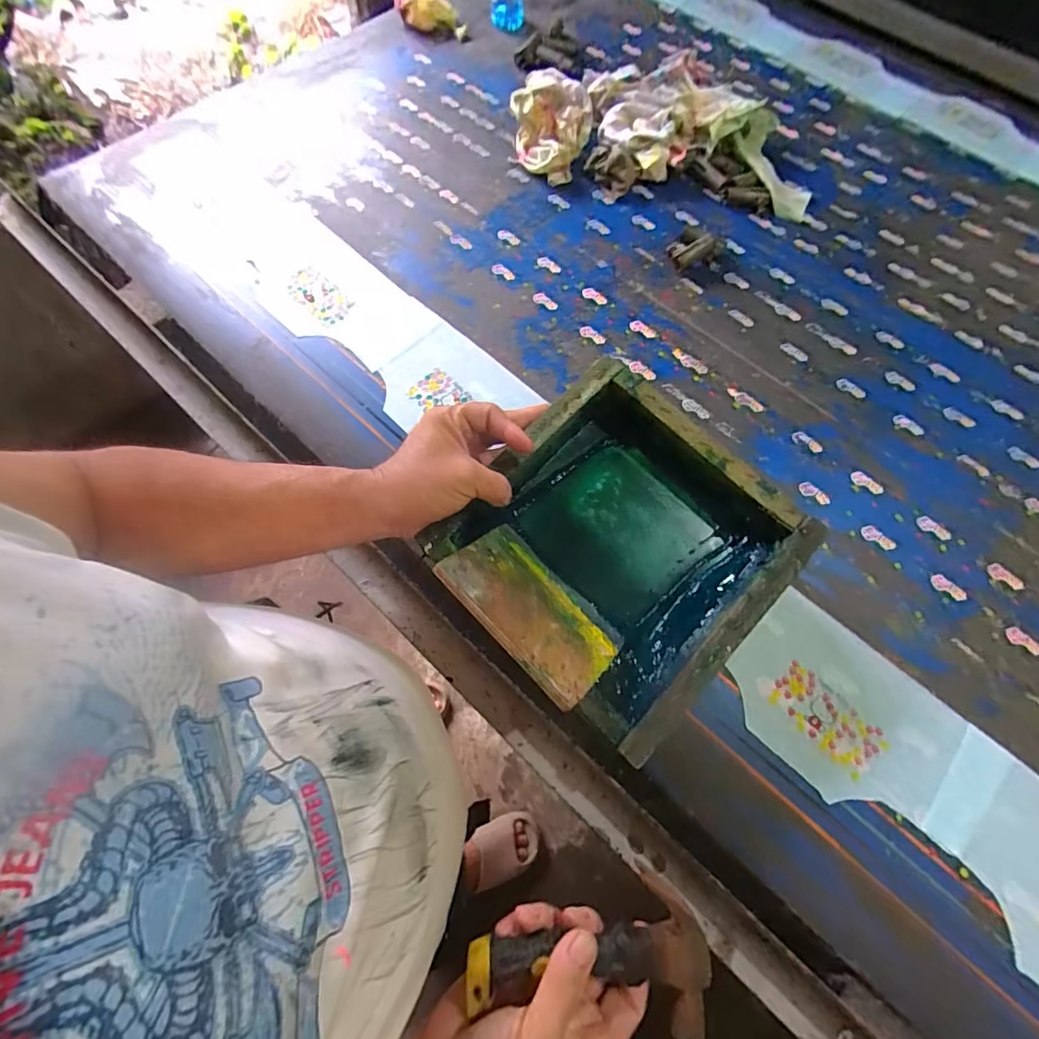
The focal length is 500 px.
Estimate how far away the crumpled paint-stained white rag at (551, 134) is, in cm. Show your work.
Opposite edges: (554, 68), (554, 186)
Actual span ≈ 17.2 cm
Span in pixels = 186 - 68 = 118 px
Depth = focal length * actual span / span in pixels = 500 * 17.2 / 118 = 72.9 cm
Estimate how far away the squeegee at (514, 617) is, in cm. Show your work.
Opposite edges: (466, 546), (595, 683)
Actual span ≈ 14.9 cm
Span in pixels = sqrt((595 - 466)^2 + (683 - 546)^2) = 188 px
Depth = focal length * actual span / span in pixels = 500 * 14.9 / 188 = 39.6 cm
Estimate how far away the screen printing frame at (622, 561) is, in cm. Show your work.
Opposite edges: (498, 458), (733, 652)
Actual span ≈ 26.3 cm
Span in pixels = sqrt((733 - 498)^2 + (652 - 458)^2) = 305 px
Depth = focal length * actual span / span in pixels = 500 * 26.3 / 305 = 43.1 cm
